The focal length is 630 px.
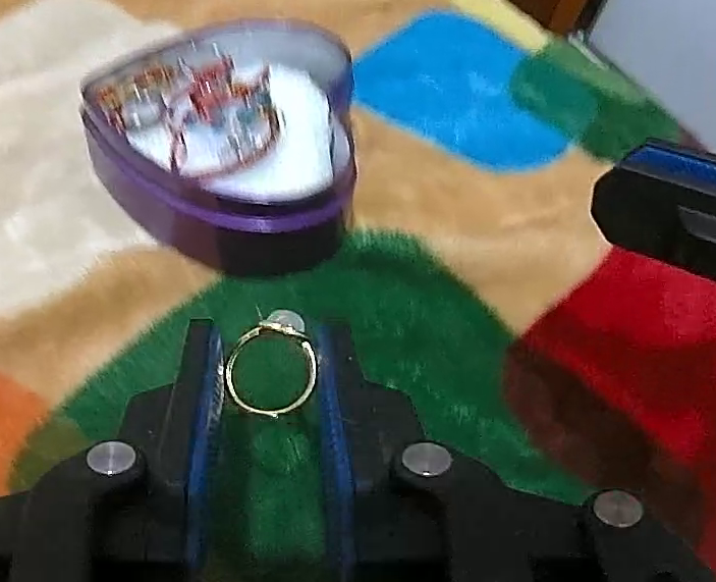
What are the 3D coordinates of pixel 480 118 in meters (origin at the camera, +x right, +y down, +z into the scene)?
(0.053, -0.071, 0.254)

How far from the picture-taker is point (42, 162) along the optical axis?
20.5 centimetres

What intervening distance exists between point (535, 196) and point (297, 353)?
11.1 centimetres

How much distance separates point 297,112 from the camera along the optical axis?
0.21m

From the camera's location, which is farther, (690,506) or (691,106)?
(691,106)

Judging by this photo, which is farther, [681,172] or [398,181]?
[398,181]

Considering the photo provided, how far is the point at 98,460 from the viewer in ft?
0.26

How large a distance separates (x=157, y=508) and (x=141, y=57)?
7.10 inches

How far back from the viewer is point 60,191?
0.657 ft

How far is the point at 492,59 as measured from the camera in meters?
0.28

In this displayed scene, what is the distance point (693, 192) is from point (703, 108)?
1.17 meters

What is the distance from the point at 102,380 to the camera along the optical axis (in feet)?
0.55

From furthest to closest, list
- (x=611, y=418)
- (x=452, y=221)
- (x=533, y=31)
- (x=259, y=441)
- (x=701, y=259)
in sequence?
(x=533, y=31) > (x=452, y=221) > (x=611, y=418) > (x=259, y=441) > (x=701, y=259)

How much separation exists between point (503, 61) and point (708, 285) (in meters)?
0.14

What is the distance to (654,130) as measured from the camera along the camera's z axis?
294 mm

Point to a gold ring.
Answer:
[269, 369]

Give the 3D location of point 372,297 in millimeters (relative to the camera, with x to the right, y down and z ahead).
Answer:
(5, 2, 197)

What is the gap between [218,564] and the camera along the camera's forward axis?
147mm
